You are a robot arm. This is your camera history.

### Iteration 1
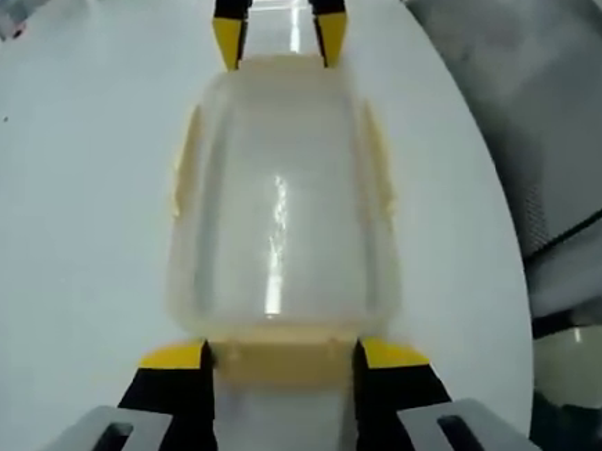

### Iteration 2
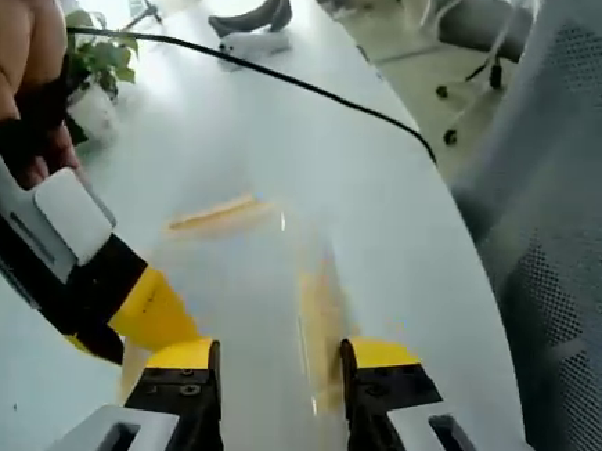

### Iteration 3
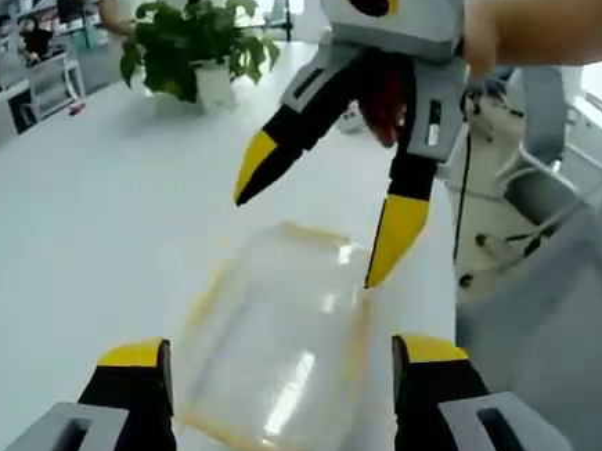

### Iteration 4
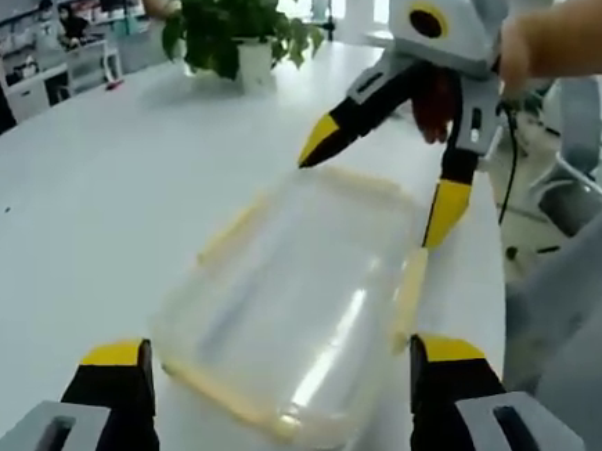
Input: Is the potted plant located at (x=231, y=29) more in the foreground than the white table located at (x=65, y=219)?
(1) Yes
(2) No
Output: 2
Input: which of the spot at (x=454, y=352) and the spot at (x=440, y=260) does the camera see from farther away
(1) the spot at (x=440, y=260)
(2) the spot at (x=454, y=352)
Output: 1
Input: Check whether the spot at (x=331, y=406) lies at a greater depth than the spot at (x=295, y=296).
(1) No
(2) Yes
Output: 1
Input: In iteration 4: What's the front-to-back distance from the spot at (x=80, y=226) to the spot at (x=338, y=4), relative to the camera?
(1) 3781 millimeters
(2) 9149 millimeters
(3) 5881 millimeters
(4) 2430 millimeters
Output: 1
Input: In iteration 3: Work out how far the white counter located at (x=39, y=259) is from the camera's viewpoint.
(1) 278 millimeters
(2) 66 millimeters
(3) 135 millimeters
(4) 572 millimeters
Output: 1
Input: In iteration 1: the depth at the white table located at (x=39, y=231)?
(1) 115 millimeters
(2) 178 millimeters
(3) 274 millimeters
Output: 2
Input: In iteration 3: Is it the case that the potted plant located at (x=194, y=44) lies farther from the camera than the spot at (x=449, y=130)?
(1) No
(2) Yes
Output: 2
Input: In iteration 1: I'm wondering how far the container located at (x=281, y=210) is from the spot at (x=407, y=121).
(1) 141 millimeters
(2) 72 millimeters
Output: 1
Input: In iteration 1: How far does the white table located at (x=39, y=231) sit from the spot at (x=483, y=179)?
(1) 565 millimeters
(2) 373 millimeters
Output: 2
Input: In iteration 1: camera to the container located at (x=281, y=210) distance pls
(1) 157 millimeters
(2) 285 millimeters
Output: 1
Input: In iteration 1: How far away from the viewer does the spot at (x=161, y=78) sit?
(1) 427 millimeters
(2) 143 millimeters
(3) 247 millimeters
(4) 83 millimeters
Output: 3
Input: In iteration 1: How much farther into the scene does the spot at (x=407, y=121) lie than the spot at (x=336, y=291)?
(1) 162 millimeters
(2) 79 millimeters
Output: 2
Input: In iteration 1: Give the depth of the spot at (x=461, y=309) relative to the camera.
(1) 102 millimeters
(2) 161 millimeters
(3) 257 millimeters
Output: 2
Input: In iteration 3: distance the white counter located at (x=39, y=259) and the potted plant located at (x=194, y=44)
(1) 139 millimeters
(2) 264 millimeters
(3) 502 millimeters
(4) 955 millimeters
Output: 3
